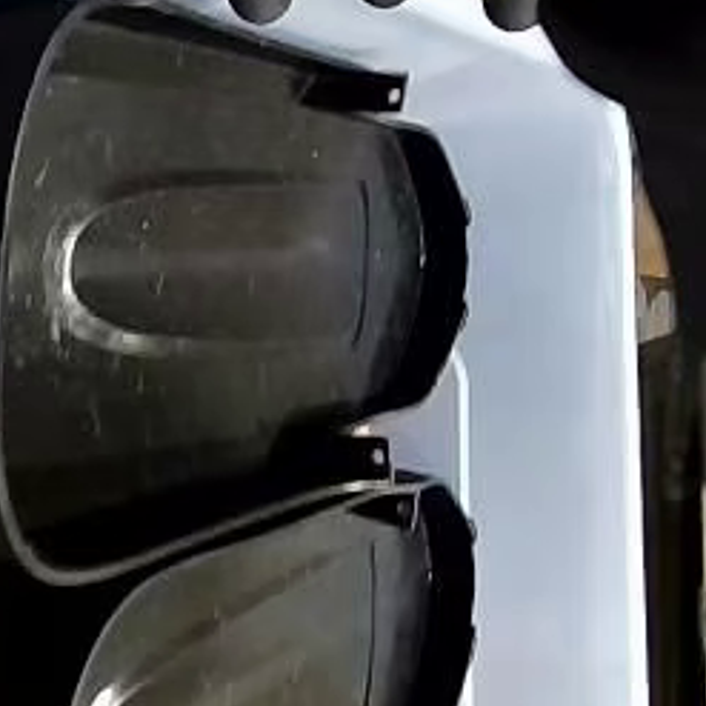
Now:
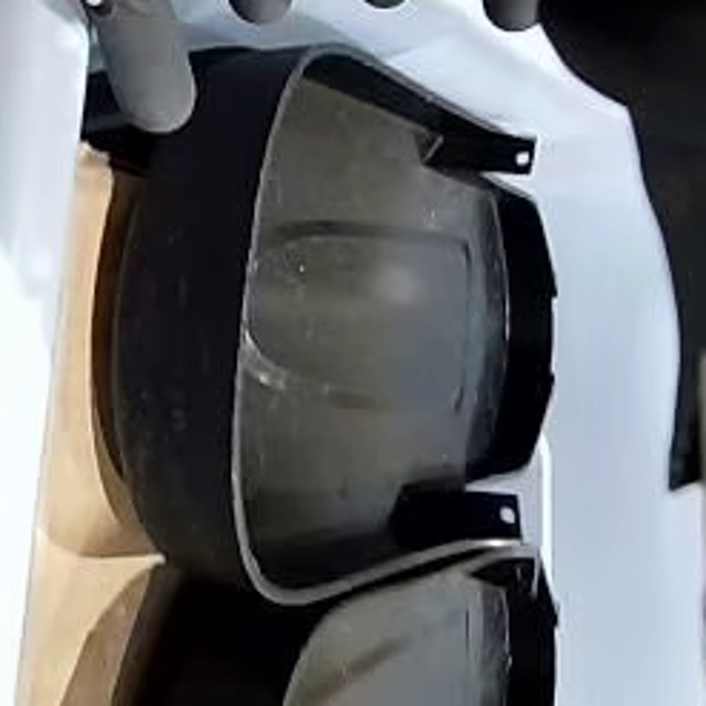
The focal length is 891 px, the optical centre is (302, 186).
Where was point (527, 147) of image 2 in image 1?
[398, 83]
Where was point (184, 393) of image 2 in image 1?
out of view
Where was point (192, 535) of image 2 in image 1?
out of view
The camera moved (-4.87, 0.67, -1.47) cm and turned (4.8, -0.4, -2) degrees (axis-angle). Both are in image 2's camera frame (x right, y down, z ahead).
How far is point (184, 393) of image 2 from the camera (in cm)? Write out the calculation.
Match in image 1: out of view, so can't triangulate
Depth by eye ~ 20.1 cm
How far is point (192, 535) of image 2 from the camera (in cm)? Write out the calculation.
Match in image 1: out of view, so can't triangulate
Depth by eye ~ 20.5 cm
